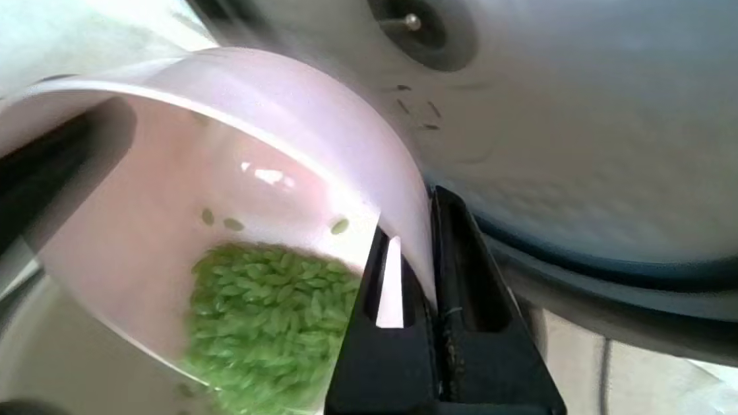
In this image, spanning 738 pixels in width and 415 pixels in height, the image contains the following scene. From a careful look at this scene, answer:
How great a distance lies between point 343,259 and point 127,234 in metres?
0.077

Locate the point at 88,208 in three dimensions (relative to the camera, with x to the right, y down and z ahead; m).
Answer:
(-0.093, 0.000, 0.144)

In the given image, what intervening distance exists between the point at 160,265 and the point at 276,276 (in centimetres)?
4.2

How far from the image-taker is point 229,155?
15.5 cm

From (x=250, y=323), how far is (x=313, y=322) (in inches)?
0.90

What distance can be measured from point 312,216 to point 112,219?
0.225ft

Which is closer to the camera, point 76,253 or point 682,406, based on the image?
point 76,253

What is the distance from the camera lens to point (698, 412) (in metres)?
0.379

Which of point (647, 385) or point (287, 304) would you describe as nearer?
point (287, 304)

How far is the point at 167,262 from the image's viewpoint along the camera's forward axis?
16.0cm

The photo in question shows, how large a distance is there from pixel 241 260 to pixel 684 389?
1.448 ft

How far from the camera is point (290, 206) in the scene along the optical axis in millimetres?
160

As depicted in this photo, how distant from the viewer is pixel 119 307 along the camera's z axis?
0.150m

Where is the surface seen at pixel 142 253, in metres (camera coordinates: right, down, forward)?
(-0.082, 0.017, 0.156)

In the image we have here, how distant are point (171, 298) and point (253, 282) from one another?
0.099 feet

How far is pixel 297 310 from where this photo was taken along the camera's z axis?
156 mm

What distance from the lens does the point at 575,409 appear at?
375 mm

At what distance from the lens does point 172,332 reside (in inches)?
6.11

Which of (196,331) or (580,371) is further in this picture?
(580,371)

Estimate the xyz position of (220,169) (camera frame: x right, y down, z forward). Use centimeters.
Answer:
(-5.4, -1.4, 15.7)

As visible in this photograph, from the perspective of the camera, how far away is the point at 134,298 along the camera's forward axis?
15.3 cm
